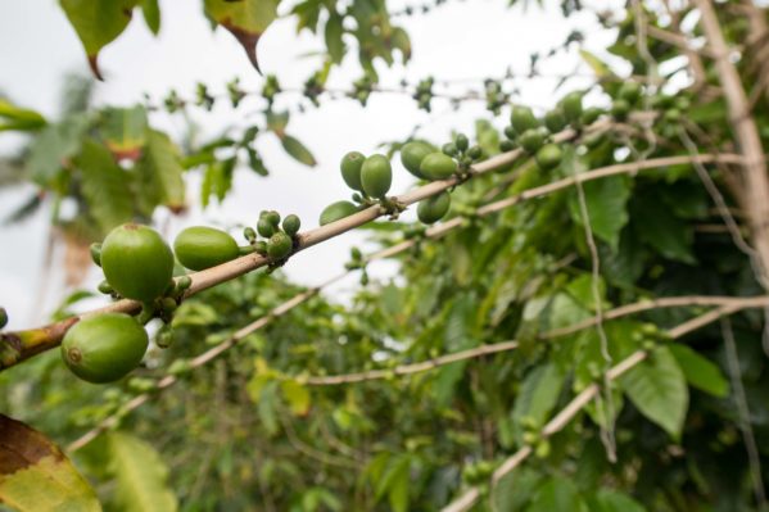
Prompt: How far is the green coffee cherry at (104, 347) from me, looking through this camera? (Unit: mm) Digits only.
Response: 135

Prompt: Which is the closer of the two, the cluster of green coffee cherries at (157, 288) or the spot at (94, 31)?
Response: cluster of green coffee cherries at (157, 288)

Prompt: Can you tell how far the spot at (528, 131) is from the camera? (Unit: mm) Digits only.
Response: 194

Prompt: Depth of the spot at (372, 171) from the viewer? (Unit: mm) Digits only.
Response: 155

